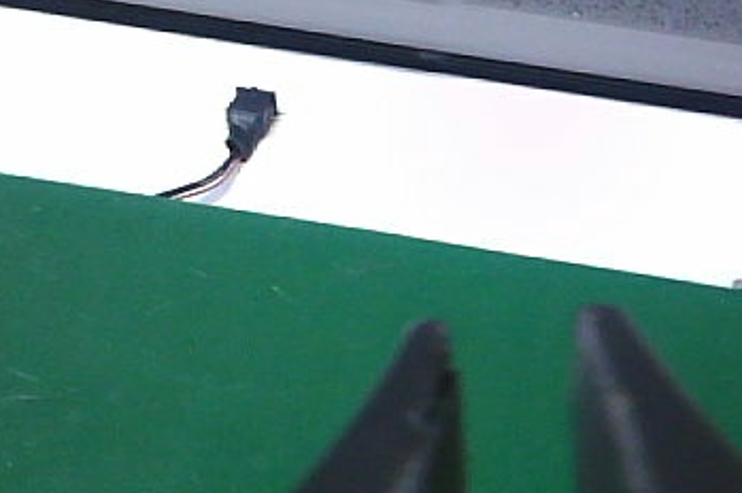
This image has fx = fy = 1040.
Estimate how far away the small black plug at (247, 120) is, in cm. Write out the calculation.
Physical size: about 3.5 cm
Endpoints: (232, 151), (263, 90)
Apparent size = sqrt((263 - 232)^2 + (151 - 90)^2) = 68 px
Distance from the camera = focal length * physical size / apparent size = 1040 * 3.5 / 68 = 53.5 cm
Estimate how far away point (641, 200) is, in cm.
50.1
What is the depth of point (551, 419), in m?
0.33
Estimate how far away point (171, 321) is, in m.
0.35
